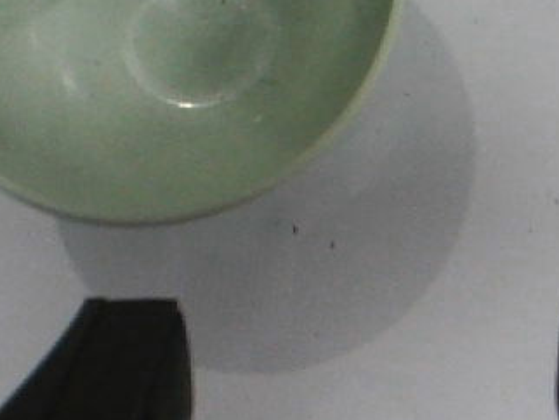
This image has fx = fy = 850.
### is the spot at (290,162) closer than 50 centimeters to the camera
yes

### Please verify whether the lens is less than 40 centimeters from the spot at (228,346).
yes

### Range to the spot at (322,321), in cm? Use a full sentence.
The z-distance from the camera to the spot at (322,321) is 26.6 centimeters.

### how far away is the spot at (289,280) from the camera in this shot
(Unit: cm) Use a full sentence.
From the lens, the spot at (289,280) is about 26.8 centimeters away.

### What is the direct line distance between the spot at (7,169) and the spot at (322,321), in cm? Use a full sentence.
The spot at (7,169) and the spot at (322,321) are 10.1 centimeters apart.

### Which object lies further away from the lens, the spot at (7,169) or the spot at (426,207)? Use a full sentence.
In this photo, of the spot at (7,169) and the spot at (426,207), the more distant one is the spot at (426,207).

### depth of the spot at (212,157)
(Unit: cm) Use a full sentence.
Along the camera's viewing axis, the spot at (212,157) is 26.3 centimeters out.

